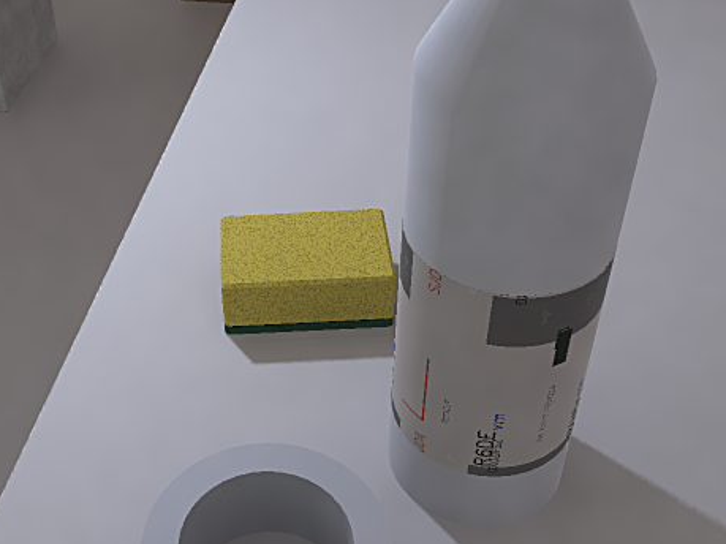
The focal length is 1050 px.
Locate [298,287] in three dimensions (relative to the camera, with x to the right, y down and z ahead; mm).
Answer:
(-37, 8, 591)

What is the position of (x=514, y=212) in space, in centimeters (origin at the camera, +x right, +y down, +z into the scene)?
(5.5, -2.2, 39.1)

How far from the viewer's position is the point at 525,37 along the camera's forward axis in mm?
360

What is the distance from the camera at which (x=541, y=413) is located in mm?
472

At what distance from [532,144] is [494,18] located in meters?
0.045

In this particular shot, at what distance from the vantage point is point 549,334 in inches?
17.18

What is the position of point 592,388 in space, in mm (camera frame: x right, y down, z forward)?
(124, 63, 592)

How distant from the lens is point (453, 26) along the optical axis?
377 millimetres

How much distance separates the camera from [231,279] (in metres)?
0.590

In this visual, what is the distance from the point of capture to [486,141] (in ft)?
1.229

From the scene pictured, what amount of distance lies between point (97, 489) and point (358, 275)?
184 millimetres

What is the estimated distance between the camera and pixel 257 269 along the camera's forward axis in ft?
1.956

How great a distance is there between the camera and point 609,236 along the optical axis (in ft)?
1.373

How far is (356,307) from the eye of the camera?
23.89 inches

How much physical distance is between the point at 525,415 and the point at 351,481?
0.083 meters
